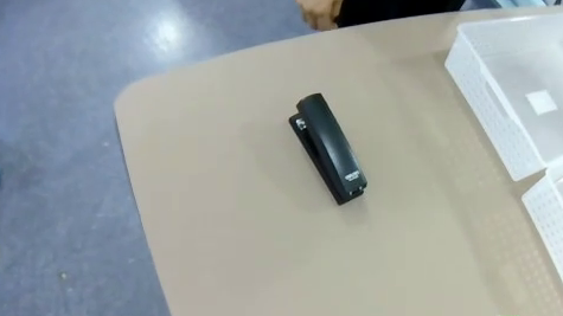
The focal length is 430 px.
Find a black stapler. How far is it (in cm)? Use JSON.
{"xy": [315, 127], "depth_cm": 44.0}
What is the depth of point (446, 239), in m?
0.484
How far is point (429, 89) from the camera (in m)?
0.548
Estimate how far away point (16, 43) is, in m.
1.450
